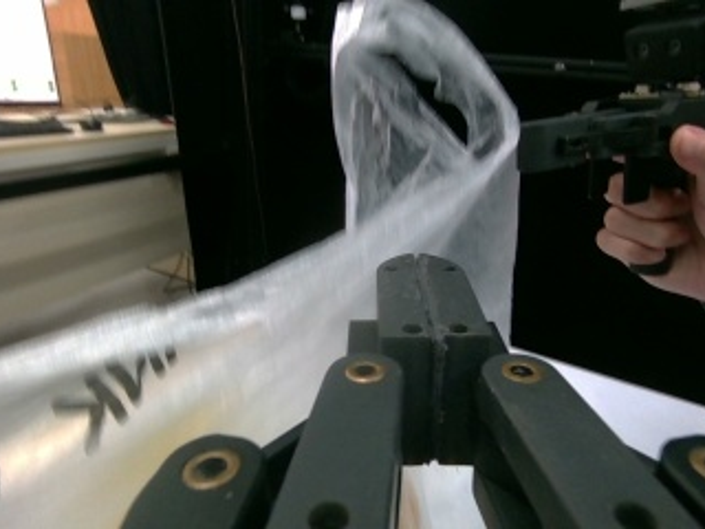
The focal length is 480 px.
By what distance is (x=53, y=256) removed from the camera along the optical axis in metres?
1.459

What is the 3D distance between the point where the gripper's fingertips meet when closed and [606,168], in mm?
246

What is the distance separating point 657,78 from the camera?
0.947 feet

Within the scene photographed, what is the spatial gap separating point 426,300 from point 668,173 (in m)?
0.243

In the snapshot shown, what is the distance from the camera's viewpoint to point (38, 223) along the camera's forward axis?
1394 millimetres

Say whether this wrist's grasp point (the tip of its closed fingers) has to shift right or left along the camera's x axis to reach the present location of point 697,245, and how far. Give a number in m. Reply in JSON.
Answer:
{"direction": "right", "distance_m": 0.199}

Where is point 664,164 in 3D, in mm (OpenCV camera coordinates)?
(175, -56, 260)

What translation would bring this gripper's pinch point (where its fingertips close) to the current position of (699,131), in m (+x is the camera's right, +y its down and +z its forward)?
(0.162, -0.075, 0.121)

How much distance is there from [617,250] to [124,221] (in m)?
1.632

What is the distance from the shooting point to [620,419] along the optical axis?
481 mm

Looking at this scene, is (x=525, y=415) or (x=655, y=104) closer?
(x=525, y=415)

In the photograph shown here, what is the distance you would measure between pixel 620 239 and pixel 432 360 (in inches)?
10.50

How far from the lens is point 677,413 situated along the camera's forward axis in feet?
1.611

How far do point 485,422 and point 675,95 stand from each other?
0.853 ft

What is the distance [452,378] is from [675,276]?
0.948ft

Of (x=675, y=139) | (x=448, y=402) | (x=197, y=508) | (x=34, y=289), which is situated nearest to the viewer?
(x=197, y=508)

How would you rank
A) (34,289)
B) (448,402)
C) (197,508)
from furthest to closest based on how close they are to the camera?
(34,289) > (448,402) > (197,508)

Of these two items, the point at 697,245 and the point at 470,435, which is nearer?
the point at 470,435

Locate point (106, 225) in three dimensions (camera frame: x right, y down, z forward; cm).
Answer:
(-79.6, -12.5, 157.8)

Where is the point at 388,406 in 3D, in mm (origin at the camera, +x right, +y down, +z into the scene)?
(5, 19, 64)

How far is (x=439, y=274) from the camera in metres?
0.117

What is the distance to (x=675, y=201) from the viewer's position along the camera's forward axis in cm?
26.8

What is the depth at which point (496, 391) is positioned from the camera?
6.7 centimetres

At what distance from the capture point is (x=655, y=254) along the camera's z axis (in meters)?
0.284

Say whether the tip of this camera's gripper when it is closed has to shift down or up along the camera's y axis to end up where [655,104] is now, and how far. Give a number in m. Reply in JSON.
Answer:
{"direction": "up", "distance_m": 0.095}

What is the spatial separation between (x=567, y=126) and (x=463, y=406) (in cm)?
20.1

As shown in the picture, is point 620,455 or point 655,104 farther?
point 655,104
